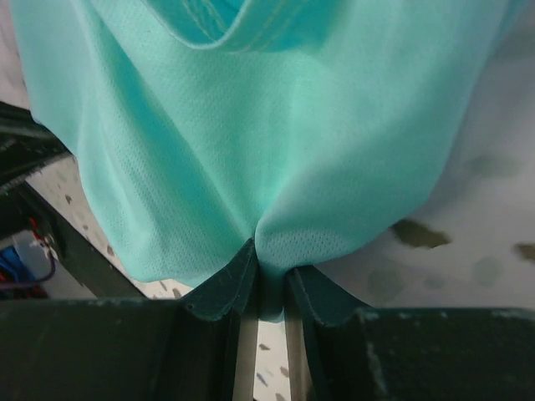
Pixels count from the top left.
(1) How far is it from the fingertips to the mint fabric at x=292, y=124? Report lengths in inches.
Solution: 2.4 in
